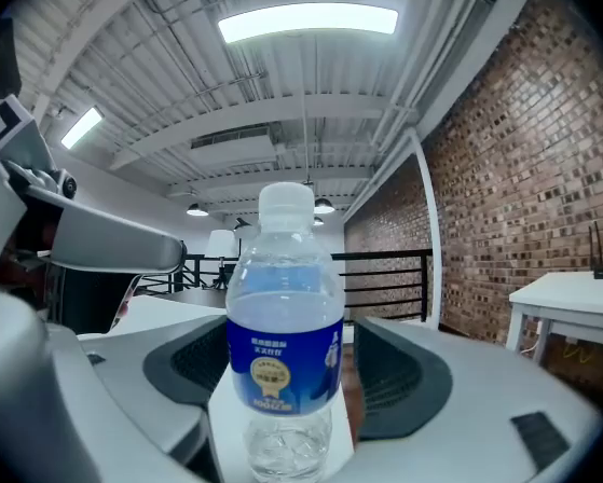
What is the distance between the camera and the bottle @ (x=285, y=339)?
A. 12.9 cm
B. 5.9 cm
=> B
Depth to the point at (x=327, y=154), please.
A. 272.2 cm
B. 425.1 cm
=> A
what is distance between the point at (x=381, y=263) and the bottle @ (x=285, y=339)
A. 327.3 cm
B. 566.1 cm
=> A
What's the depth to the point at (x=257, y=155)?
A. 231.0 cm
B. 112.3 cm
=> A
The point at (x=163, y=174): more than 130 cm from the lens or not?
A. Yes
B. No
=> A
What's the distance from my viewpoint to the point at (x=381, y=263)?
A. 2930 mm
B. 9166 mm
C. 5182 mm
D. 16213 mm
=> A
